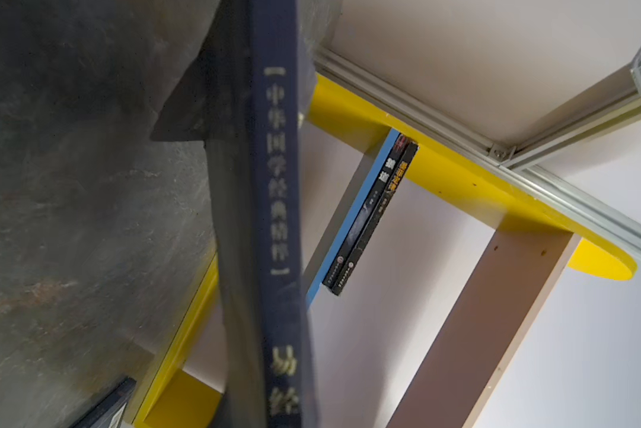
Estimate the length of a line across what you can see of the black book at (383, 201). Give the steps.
True size ≈ 20.6 cm
Edges: (335, 293), (414, 143)
Size in pixels = √((414 - 335)² + (293 - 143)²) = 170 px
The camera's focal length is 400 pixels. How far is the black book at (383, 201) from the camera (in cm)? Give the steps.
Distance from the camera = focal length · true size / size in pixels = 400 · 20.6 / 170 = 48.5 cm
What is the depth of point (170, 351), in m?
0.549
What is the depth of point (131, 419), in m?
0.519
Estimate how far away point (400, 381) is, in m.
0.770
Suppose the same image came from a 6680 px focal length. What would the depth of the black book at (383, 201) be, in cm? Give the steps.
Distance from the camera = focal length · true size / size in pixels = 6680 · 20.6 / 170 = 809.5 cm
